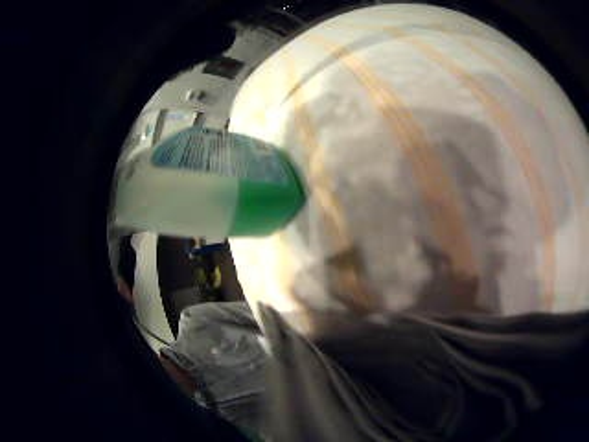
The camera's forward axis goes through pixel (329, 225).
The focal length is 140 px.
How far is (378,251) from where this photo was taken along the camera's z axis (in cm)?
4.0

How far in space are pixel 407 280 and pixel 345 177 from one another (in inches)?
1.43

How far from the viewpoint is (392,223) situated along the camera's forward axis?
0.036 metres

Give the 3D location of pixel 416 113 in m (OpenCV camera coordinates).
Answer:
(0.023, -0.029, 0.025)

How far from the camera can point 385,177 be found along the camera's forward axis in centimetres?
3.5

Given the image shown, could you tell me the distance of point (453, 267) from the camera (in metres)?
0.026

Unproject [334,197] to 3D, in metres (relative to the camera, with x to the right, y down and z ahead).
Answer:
(0.002, -0.009, 0.046)

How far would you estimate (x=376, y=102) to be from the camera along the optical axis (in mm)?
31

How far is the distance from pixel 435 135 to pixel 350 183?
0.027 m

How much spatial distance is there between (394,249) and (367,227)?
10mm

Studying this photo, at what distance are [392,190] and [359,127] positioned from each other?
0.86 inches

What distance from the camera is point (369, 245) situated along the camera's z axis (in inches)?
1.63

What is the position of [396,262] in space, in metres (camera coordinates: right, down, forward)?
(0.019, 0.010, 0.037)

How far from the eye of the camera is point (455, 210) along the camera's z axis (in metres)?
0.024

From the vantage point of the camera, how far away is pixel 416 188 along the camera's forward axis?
3.0 cm

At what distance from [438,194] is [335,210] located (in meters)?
0.031

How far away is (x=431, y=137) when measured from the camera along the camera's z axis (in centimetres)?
2.5
